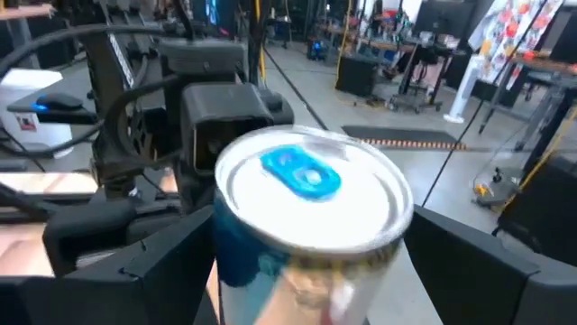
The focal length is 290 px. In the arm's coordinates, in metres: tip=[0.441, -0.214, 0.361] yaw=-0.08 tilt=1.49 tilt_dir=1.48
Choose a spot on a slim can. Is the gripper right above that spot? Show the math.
Slim can: pixel (313, 197)
Spot straight below the gripper: (314, 214)
Offset right in the picture ≈ -0.005 m
Offset up in the picture ≈ -0.019 m, after correcting for the viewing angle (in raw pixels, the point is above the landing spot)
Picture right, in the arm's axes = (cos(yaw), sin(yaw)) = (cos(-0.08), sin(-0.08)) = (0.997, -0.080)
Picture up, in the arm's axes = (-sin(yaw), cos(yaw)) = (0.080, 0.997)
Move = offset right × picture right + offset up × picture up = -0.005 × (0.997, -0.080) + (-0.019) × (0.080, 0.997) = (-0.007, -0.019) m
New position = tip + move = (0.441, -0.214) + (-0.007, -0.019) = (0.434, -0.233) m
Distance to move = √((-0.007)² + (-0.019)²) = 0.02025 m
Lined up (within 0.02 m)? 0.02025 ≥ 0.02, so no
